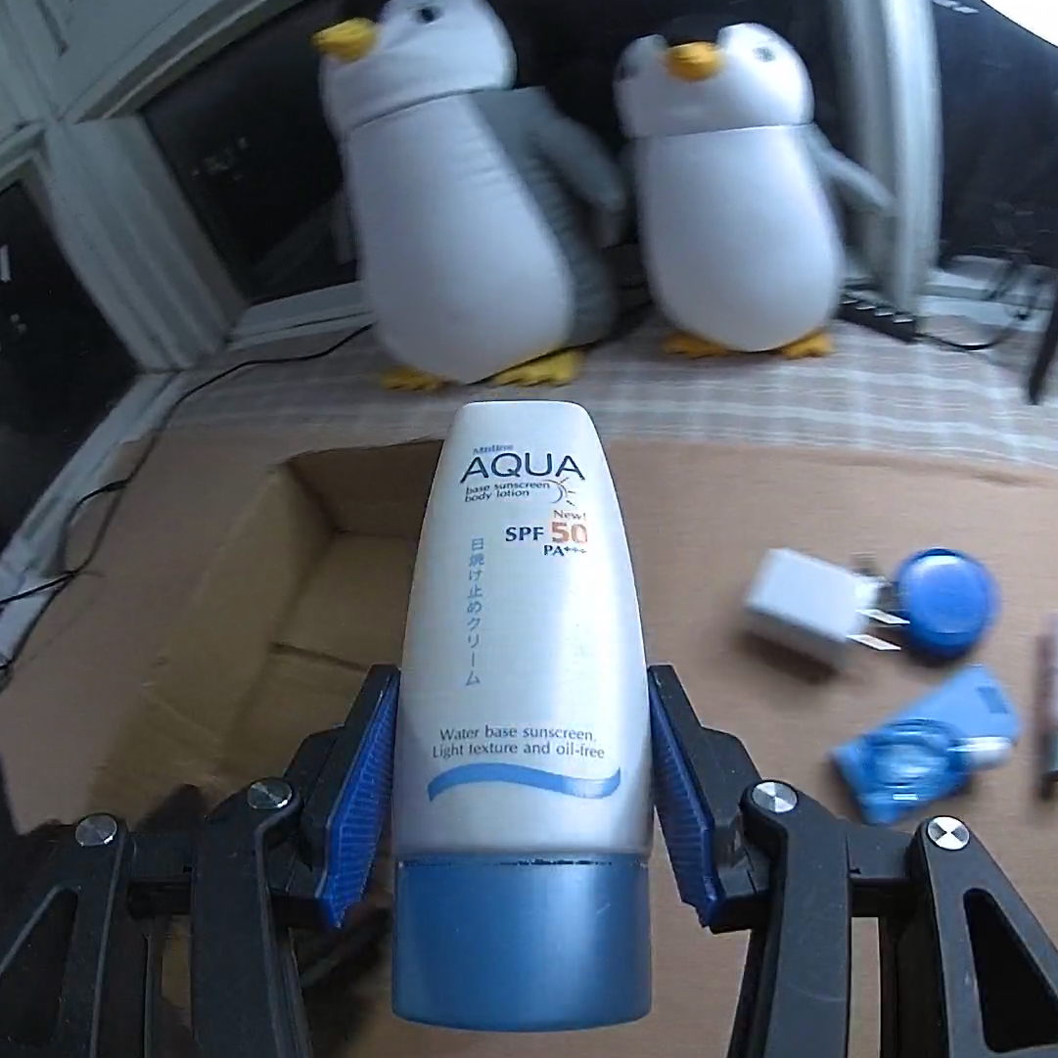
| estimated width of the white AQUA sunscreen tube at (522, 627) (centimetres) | 4.5 |
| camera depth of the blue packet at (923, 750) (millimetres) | 175 |
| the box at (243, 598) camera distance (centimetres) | 29.7 |
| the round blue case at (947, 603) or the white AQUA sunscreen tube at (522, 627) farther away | round blue case |
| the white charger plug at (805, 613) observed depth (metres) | 0.217 |
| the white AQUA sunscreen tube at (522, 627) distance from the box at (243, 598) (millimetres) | 243 |
